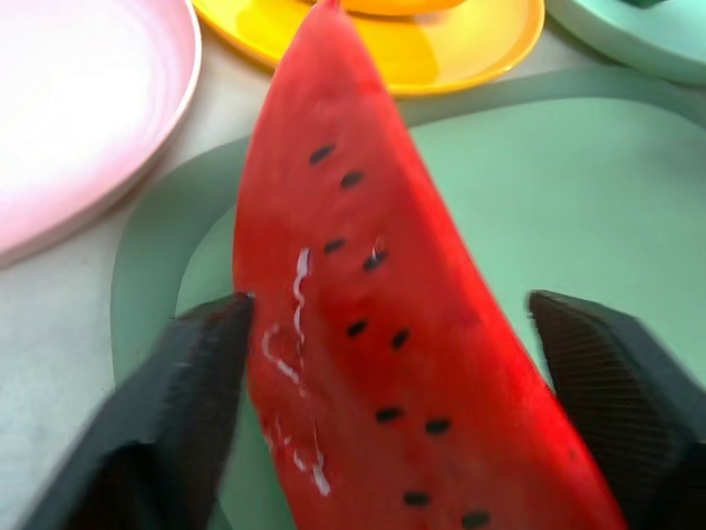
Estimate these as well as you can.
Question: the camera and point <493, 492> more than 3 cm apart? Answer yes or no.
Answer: Yes

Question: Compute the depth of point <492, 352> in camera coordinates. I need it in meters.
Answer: The depth is 0.062 m.

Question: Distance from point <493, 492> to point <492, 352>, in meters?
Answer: Estimated: 0.021 m.

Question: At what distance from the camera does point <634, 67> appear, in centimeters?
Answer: Roughly 24.7 cm from the viewpoint.

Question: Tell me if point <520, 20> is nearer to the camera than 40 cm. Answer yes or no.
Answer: Yes

